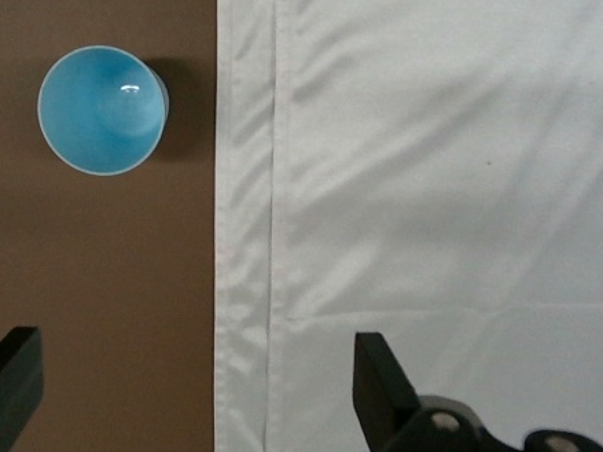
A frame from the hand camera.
Q1. How much up-down offset separates the blue cup from the TCP's approach line in the tool frame? A rough figure will do.
A1. 8 cm up.

Q2. Calculate the end-effector-frame translation, excluding approach, that aligns the gripper with the cloth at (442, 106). A rough figure will do.
A2. It needs 16 cm right and 8 cm up.

Q3. Horizontal alignment with the blue cup requires moving which way, left or right?
A3. Easy: left.

